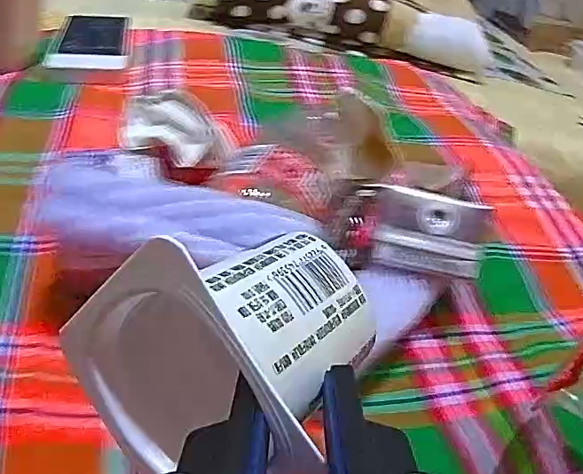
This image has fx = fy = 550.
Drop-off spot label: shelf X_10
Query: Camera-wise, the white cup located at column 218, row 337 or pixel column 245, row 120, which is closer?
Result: white cup located at column 218, row 337
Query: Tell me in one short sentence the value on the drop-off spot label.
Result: The drop-off spot label is shelf X_10.
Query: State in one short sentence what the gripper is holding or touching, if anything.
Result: The gripper's dark fingers are at a white plastic container with a printed barcode label.
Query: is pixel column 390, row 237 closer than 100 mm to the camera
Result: No.
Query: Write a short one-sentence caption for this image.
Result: A robot's-eye view of assorted household items piled on a bright plaid cloth.
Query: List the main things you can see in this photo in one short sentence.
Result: A white plastic container with a barcode label, a lavender cloth, a white phone, a silver-grey boxy item, some blurry packets and a plaid cloth are in view.
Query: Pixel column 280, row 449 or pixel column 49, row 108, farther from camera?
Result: pixel column 49, row 108
